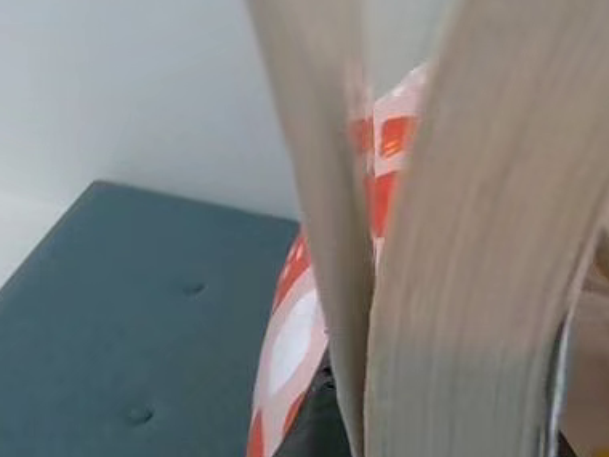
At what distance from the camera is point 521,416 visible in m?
0.058

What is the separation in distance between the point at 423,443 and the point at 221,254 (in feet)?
2.824

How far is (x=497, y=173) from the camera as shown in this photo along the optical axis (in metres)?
0.059

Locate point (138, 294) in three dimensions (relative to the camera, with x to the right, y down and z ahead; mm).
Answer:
(-203, 82, 815)

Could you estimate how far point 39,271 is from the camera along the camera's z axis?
2.682 ft

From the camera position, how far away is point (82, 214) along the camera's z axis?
933mm

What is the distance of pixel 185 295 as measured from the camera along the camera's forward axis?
2.707 feet

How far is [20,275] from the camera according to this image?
80.5 cm

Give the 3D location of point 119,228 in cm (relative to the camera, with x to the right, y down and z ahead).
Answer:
(-25.2, 0.2, 91.8)

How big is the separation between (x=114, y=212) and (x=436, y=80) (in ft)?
3.070

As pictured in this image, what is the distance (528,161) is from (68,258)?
851 millimetres

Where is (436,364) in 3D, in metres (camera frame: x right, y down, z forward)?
(0.012, 0.012, 0.059)

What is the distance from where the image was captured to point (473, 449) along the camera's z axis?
0.192ft

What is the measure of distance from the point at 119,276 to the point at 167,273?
5.9 centimetres

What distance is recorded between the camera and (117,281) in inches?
32.58

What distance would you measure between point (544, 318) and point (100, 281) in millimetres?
814

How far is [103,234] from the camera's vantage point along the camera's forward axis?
901 mm
